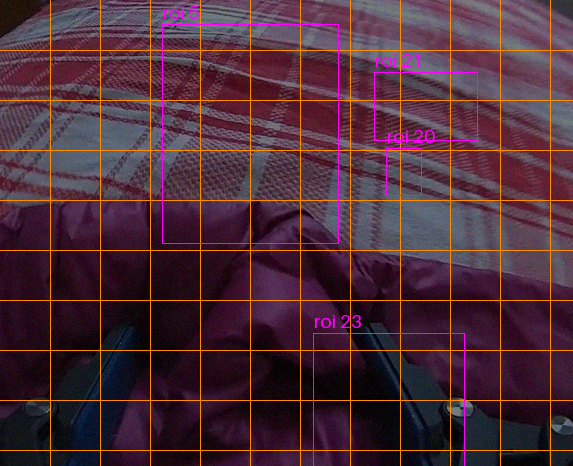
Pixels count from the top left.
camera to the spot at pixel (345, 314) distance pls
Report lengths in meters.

As far as I can tell, the spot at pixel (345, 314) is 0.110 meters from the camera.

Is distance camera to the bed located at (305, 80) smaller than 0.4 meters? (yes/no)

Yes.

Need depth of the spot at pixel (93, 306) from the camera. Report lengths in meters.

The distance between the camera and the spot at pixel (93, 306) comes out to 0.099 meters.

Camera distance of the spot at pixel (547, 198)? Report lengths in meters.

The range from the camera to the spot at pixel (547, 198) is 0.179 meters.

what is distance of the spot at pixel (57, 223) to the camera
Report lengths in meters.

The depth at the spot at pixel (57, 223) is 0.100 meters.

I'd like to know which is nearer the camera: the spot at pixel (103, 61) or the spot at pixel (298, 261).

Looking at the spot at pixel (103, 61) and the spot at pixel (298, 261), what sits nearer the lens is the spot at pixel (298, 261).

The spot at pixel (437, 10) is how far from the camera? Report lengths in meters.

As far as I can tell, the spot at pixel (437, 10) is 0.377 meters from the camera.

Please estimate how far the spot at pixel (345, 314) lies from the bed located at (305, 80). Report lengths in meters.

The spot at pixel (345, 314) and the bed located at (305, 80) are 0.155 meters apart.

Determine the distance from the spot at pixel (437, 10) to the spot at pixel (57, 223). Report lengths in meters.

The spot at pixel (57, 223) lies at a distance from the spot at pixel (437, 10) of about 0.455 meters.

